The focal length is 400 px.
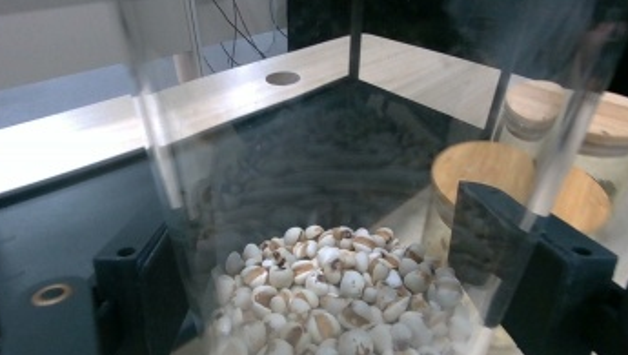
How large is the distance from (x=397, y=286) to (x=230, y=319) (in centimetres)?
2.9

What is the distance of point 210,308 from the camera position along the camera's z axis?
0.221 ft

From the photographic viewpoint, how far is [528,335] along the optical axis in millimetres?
77

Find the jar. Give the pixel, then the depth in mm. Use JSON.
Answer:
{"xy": [326, 232], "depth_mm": 58}

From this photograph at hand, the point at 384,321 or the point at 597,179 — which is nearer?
the point at 384,321

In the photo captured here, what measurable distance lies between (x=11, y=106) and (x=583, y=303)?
8.418 ft

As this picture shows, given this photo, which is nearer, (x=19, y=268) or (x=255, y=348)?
(x=255, y=348)

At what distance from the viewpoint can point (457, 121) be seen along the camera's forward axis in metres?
0.051

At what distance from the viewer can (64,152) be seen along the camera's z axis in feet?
1.224

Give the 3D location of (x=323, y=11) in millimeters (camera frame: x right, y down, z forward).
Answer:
(1, -18, 44)

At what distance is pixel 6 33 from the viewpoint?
1349mm

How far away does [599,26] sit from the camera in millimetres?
47

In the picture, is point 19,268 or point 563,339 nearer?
point 563,339

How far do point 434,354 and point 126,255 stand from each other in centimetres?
5.6

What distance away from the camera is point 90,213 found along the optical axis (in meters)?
0.296

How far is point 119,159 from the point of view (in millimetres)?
346

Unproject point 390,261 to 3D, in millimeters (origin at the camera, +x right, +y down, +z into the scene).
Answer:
(11, 13, 60)
